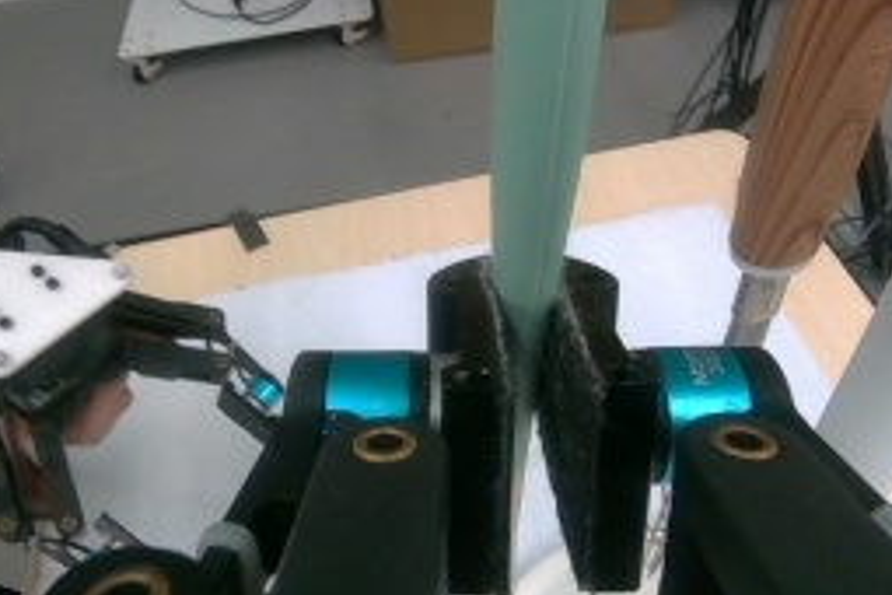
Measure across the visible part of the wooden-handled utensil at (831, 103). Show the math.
Real span ≈ 2.0 cm
Opposite edges: (765, 81), (874, 118)
Span in pixels = √((874 − 765)² + (118 − 81)²) = 115 px
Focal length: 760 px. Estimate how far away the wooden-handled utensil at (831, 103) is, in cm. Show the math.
Distance = focal length × real span / span in pixels = 760 × 2.0 / 115 = 13.2 cm
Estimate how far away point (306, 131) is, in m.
1.773
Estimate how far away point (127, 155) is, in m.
1.788
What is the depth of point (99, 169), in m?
1.767
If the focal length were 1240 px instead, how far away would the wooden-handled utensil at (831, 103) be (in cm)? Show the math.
Distance = focal length × real span / span in pixels = 1240 × 2.0 / 115 = 21.6 cm
